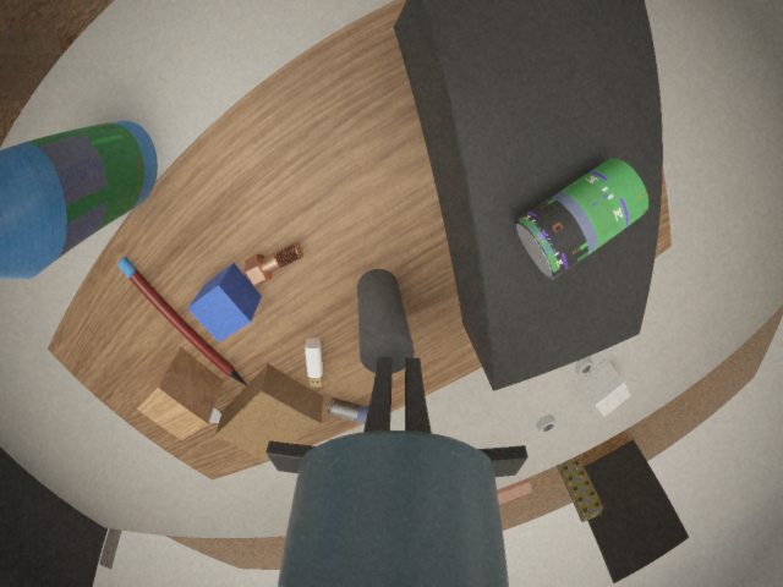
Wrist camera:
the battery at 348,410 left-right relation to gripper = left
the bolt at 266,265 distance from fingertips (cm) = 9
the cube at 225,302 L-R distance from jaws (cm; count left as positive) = 10
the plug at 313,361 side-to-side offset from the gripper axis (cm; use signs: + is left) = 6
